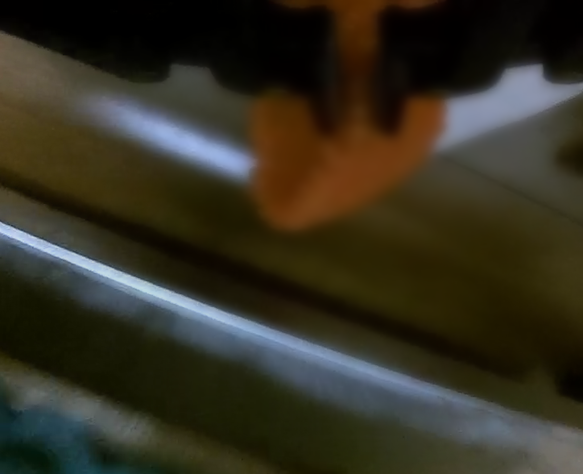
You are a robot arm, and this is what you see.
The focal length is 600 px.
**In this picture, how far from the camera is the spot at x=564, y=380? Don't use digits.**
Thirty-five centimetres

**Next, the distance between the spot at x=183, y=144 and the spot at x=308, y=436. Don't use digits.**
Seventeen centimetres

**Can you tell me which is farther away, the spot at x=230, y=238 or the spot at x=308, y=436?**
The spot at x=230, y=238

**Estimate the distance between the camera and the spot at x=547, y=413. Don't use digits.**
Twenty-four centimetres

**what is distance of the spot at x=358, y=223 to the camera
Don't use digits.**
Thirty-three centimetres

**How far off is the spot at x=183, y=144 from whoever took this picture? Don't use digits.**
Thirty-two centimetres

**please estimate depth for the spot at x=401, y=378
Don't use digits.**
Twenty-three centimetres

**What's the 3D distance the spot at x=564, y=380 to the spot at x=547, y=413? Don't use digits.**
Thirteen centimetres

